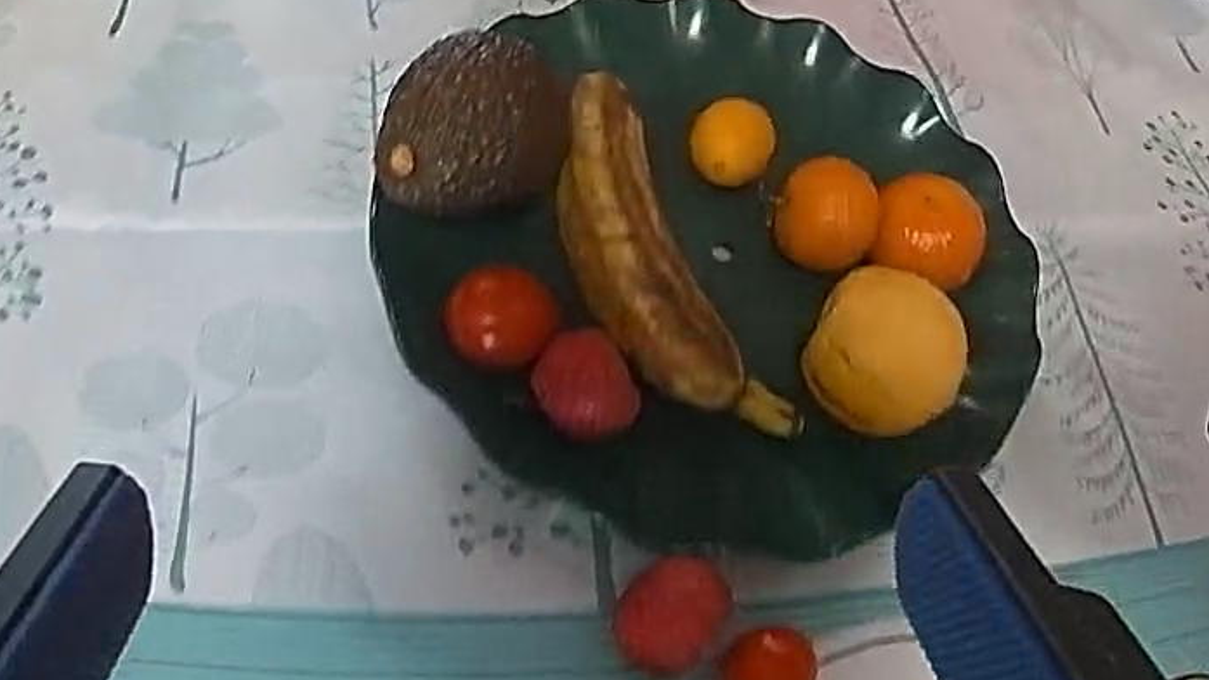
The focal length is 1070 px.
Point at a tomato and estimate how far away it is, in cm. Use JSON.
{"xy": [503, 314], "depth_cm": 32.4}
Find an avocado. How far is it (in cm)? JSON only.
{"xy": [467, 120], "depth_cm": 33.3}
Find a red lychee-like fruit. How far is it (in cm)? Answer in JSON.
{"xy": [583, 385], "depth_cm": 31.1}
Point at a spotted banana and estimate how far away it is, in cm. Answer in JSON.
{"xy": [635, 252], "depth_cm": 33.3}
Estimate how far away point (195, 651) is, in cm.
27.9
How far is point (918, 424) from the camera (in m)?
0.32
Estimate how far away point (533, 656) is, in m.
0.29
